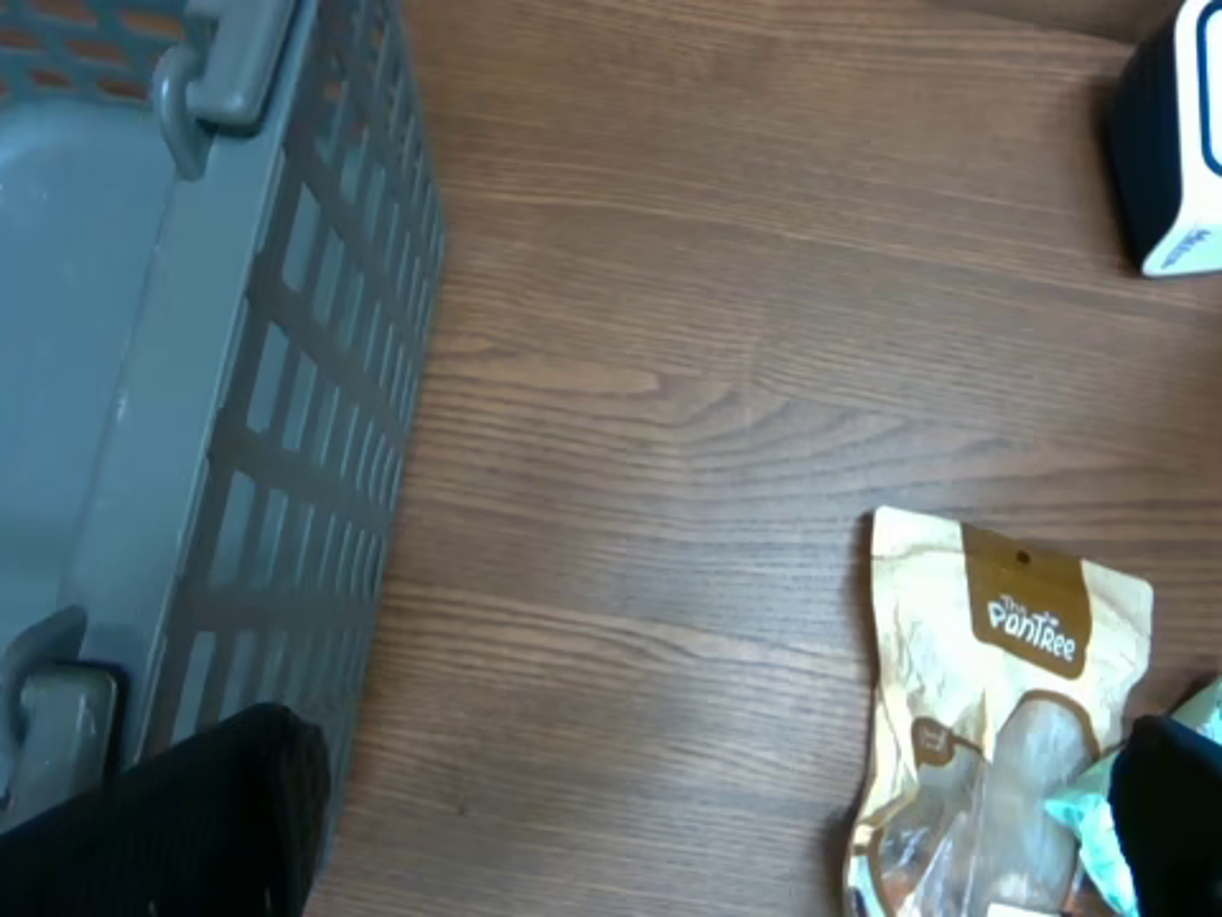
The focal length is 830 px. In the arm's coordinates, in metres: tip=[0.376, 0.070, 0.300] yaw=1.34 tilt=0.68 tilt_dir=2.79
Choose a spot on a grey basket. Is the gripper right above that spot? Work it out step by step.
Grey basket: at (166, 278)
Where the gripper would land: (642, 672)
Offset right in the image ≈ -0.100 m
Offset up in the image ≈ 0.078 m
Image right, in the arm's axes = (cos(yaw), sin(yaw)) = (cos(1.34), sin(1.34)) = (0.229, 0.973)
Image up, in the arm's axes = (-sin(yaw), cos(yaw)) = (-0.973, 0.229)
Move = offset right × image right + offset up × image up = -0.100 × (0.229, 0.973) + 0.078 × (-0.973, 0.229) = (-0.099, -0.079) m
New position = tip + move = (0.376, 0.070) + (-0.099, -0.079) = (0.277, -0.009) m
Length of the move = √((-0.099)² + (-0.079)²) = 0.127 m
Lined up (within 0.02 m)? 0.127 ≥ 0.02, so no
